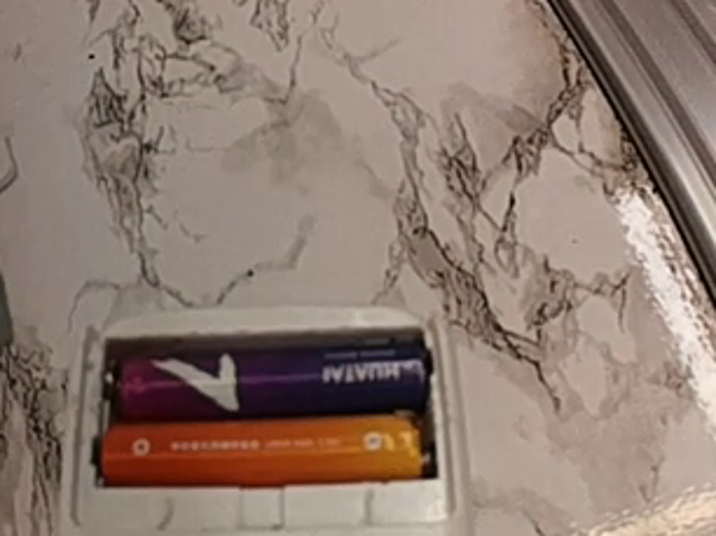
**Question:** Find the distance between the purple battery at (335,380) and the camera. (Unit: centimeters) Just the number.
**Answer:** 10.6

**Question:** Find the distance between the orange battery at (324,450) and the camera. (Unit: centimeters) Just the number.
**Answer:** 10.1

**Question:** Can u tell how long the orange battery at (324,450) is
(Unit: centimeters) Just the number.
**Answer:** 4.2

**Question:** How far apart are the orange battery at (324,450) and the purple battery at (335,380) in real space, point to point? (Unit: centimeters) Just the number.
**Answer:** 1.0

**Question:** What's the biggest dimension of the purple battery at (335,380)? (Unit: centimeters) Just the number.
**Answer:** 4.3

